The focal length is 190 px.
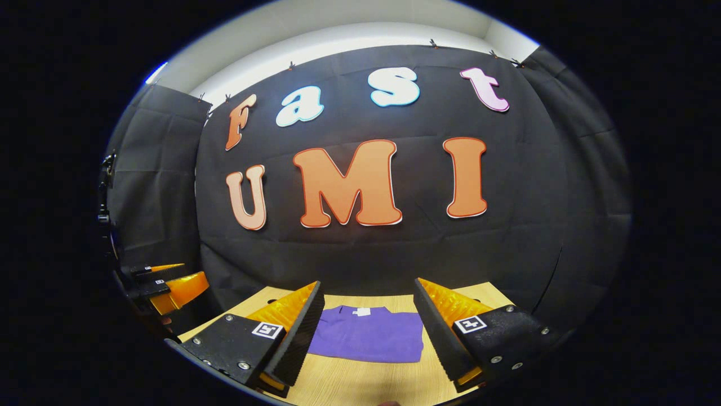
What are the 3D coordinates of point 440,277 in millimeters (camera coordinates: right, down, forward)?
(315, 312, 622)

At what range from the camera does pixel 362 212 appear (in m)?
0.579

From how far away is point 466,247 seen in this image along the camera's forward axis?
22.65 inches

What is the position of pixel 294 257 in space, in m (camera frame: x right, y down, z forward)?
(-0.276, 0.229, 0.679)

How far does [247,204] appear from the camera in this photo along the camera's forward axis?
0.658m

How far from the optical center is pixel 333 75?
523mm

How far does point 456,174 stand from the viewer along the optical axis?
20.39 inches

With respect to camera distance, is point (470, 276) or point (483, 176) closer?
point (483, 176)

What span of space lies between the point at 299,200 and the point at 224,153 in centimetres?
51.7

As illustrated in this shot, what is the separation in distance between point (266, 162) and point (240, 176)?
15.8 centimetres

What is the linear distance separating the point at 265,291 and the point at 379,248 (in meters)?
0.638

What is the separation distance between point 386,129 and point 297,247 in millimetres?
583

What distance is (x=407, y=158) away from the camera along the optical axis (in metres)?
0.527

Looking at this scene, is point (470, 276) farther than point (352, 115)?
Yes

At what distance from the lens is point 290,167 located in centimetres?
59.5

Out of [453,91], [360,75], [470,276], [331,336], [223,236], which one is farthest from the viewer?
[223,236]

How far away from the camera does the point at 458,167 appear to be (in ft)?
1.680

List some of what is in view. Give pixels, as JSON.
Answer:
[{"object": "wooden table", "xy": [360, 383]}]
